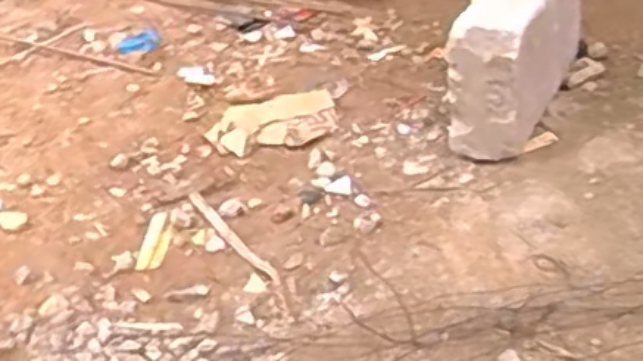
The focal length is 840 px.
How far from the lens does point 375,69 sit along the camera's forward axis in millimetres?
1406

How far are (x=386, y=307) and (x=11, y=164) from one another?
66.7 centimetres

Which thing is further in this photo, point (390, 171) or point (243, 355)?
point (390, 171)

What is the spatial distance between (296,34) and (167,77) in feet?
0.847

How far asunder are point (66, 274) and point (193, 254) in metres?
0.155

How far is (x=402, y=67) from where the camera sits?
1387 mm

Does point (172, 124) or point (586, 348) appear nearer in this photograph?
point (586, 348)

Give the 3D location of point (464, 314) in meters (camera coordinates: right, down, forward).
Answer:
(0.151, 0.142, 0.884)

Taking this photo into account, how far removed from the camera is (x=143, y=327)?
3.092 ft

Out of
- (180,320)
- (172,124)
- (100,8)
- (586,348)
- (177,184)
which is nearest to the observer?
(586,348)

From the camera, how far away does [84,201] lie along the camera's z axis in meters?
1.176

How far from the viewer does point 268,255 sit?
1046 millimetres

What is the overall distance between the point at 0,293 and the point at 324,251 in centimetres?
39.2

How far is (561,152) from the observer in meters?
1.118

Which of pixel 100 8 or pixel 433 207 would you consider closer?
pixel 433 207

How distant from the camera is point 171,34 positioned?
1.652 meters

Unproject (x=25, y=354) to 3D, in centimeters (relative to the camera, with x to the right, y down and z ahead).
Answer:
(-32.3, 19.0, 92.5)

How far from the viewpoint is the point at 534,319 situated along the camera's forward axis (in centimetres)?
86.0

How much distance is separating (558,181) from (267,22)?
2.388 ft

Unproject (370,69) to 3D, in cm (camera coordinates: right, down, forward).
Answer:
(8.2, -18.6, 141.4)

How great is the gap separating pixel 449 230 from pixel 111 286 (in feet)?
1.347

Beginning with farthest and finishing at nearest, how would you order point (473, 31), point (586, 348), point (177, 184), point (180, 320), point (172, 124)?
point (172, 124) → point (177, 184) → point (473, 31) → point (180, 320) → point (586, 348)

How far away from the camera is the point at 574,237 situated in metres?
0.963
